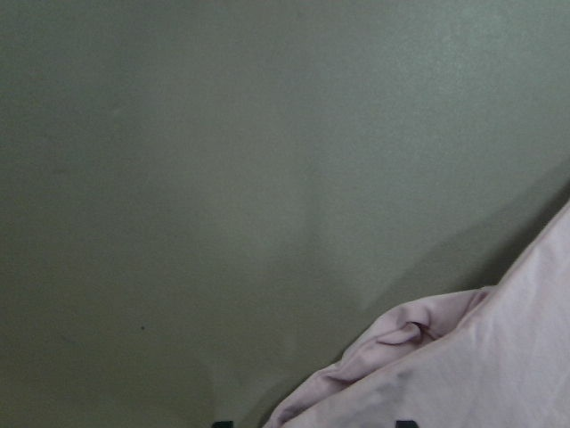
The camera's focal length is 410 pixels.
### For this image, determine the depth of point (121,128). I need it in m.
Roughly 0.170 m from the viewpoint.

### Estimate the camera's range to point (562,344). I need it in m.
Approximately 0.166 m.

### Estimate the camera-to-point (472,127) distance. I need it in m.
I'd estimate 0.189 m.

